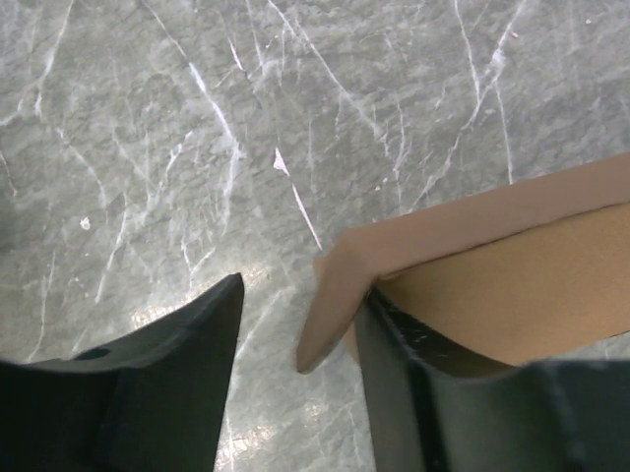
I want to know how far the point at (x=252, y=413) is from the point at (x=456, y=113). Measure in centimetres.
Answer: 32.3
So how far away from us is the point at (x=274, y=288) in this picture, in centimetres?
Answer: 33.3
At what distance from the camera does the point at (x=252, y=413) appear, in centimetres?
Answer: 32.1
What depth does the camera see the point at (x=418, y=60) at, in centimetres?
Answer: 36.2
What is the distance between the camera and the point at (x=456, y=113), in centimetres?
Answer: 35.8
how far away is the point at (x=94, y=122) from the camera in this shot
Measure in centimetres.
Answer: 34.2
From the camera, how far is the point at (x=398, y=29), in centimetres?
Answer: 36.5
